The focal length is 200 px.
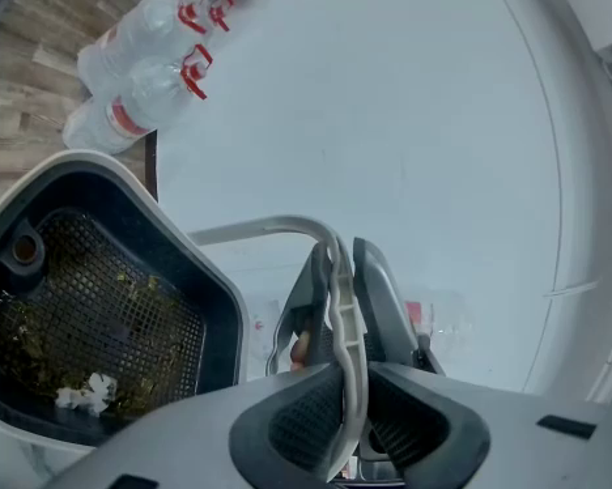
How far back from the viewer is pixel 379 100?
39.5 cm

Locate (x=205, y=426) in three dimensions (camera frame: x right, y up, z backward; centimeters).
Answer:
(-3.6, -5.7, -4.7)

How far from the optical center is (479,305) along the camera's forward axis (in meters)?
0.273

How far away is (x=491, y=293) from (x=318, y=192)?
40.5 cm

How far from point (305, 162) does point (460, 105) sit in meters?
0.371

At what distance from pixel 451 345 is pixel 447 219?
0.848 feet

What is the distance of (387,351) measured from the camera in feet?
0.328

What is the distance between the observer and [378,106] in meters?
0.397

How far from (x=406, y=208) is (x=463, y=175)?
136 mm

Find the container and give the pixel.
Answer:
(84, 315)

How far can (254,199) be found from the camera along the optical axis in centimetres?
43.2

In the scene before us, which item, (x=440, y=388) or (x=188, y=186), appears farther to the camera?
(x=188, y=186)

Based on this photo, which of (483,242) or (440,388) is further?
(483,242)

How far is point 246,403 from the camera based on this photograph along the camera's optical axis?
0.061 m

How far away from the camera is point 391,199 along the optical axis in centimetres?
37.4

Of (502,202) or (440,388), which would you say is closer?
(440,388)

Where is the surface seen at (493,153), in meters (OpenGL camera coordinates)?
(0.359, 0.200, -0.274)

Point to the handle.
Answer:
[340, 315]

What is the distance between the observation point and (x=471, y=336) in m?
0.273
